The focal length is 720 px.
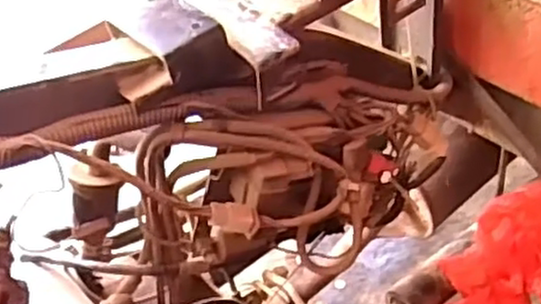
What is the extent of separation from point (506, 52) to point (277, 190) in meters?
0.278

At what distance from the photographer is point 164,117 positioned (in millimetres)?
525

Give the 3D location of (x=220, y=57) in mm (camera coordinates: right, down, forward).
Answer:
(-35, -67, 517)

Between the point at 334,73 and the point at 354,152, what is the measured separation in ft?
0.280

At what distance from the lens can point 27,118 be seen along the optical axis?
0.469 metres

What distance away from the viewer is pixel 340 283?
126.4 centimetres

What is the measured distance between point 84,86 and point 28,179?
0.112 m

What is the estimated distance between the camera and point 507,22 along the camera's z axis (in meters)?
0.639

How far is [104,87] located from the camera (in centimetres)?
49.3

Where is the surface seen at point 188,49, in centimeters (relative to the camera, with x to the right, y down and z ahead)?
(-5.6, -7.1, 50.5)

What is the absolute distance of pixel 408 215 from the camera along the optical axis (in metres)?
1.013

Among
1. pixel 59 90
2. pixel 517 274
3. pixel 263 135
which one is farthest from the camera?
pixel 517 274

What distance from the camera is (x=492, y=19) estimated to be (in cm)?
65.1

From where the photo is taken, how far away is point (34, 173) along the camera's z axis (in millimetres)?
559

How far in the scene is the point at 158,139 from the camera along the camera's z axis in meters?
0.533

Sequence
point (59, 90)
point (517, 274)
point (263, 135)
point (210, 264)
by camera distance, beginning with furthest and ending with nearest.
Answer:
point (517, 274) → point (210, 264) → point (263, 135) → point (59, 90)

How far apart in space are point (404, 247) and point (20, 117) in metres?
0.906

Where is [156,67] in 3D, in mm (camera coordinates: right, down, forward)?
(-77, -58, 504)

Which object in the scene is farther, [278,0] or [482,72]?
[482,72]

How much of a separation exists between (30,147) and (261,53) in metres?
0.165

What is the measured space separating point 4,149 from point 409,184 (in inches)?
13.71

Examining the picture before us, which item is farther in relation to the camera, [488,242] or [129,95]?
[488,242]

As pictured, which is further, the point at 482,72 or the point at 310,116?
the point at 482,72
